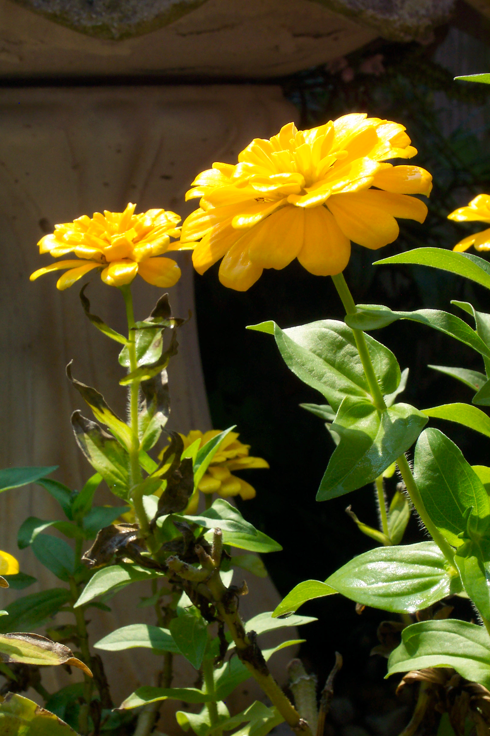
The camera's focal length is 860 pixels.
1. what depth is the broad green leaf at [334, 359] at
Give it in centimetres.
31 cm
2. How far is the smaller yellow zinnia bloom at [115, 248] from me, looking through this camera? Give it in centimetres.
32 cm
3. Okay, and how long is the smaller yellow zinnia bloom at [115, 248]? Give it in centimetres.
6 cm
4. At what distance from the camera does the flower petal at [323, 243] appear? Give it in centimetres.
27 cm
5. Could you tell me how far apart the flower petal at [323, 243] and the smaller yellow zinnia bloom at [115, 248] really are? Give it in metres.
0.09 m
